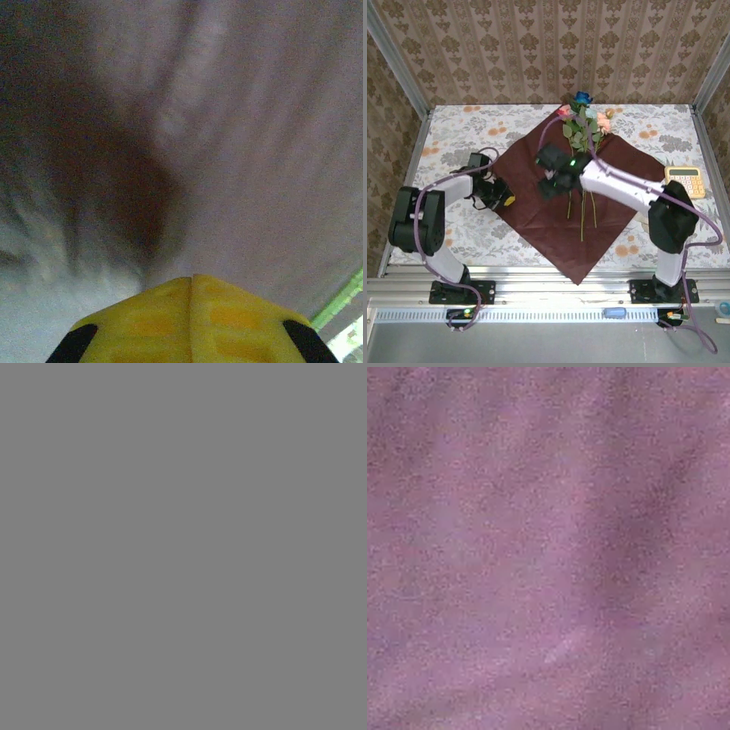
Q1. If I'm looking through this camera, how far away is the spot at pixel x=504, y=592? I need it in centimetres. Answer in JSON.
A1. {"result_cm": 20.7}

Q2. How far away does the spot at pixel x=528, y=463 sit from the point where this was shot? I need it in centimetres. Answer in JSON.
A2. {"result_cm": 20.7}

Q3. What's the camera depth reading for the spot at pixel x=596, y=700? I need it in centimetres. Answer in JSON.
A3. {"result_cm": 20.0}

Q4. In this picture, how far from the camera is the spot at pixel x=639, y=420? I need it in centimetres. Answer in JSON.
A4. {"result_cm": 20.2}

Q5. How far does the camera sit from the spot at pixel x=641, y=517? I need it in centimetres. Answer in JSON.
A5. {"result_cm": 20.0}

Q6. depth from camera for the spot at pixel x=661, y=622
I need it in centimetres. Answer in JSON.
A6. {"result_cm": 19.8}

Q7. From the camera's point of view, is the spot at pixel x=437, y=654 more than 50 centimeters away? Answer in JSON.
A7. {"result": false}

